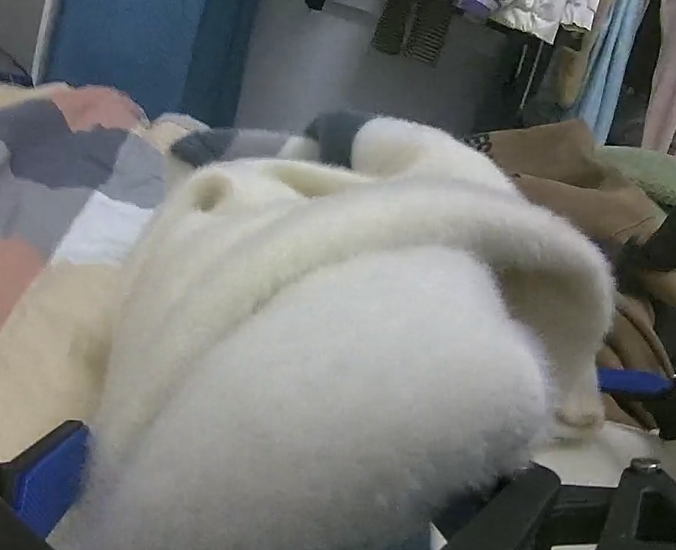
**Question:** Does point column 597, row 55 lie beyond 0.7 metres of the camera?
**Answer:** Yes

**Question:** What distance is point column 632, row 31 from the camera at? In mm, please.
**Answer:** 1558

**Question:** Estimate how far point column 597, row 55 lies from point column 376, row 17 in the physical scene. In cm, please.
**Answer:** 99

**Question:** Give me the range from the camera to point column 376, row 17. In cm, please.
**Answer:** 224

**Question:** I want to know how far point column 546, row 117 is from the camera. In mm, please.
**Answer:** 1768

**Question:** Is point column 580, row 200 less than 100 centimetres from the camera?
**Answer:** Yes

